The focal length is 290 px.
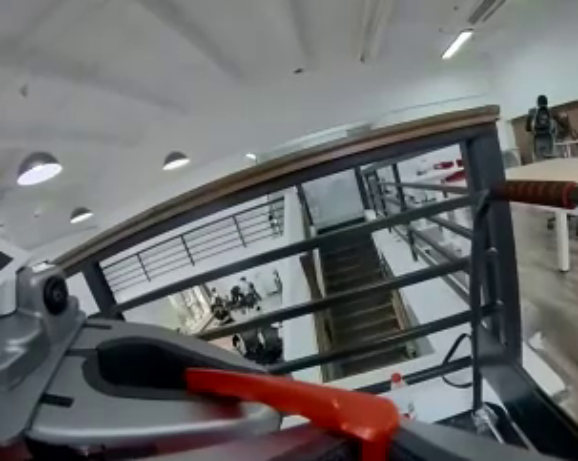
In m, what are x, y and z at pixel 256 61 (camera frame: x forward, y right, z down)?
(5.347, -0.727, -3.242)

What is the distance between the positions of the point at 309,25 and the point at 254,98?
2.066 meters

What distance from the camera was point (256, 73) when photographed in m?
5.872

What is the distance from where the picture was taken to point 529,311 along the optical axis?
1147mm

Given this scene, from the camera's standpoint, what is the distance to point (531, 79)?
384.9 centimetres

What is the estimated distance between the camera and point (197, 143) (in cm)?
654.8

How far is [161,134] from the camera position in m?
6.379

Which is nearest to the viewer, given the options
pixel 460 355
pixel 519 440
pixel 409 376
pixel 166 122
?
pixel 519 440

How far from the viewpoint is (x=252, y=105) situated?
6.184 m

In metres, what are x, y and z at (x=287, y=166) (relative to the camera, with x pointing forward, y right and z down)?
(0.738, -0.007, -0.163)

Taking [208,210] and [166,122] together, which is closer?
[208,210]

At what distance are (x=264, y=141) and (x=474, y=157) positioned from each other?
19.966ft

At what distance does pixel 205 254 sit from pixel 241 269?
742.6 cm

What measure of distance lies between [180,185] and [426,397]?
7.046 m

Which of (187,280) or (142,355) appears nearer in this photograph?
(142,355)

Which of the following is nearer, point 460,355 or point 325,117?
point 460,355

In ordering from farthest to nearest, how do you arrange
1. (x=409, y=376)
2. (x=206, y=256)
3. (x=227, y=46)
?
(x=206, y=256) → (x=227, y=46) → (x=409, y=376)

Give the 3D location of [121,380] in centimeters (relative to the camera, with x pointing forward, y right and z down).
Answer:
(13.9, -9.5, 7.6)

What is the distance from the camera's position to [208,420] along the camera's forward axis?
0.339ft

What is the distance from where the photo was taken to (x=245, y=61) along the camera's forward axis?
5247 millimetres

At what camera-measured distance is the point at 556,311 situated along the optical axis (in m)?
1.037

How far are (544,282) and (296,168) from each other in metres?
1.760

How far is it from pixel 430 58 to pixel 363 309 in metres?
5.516
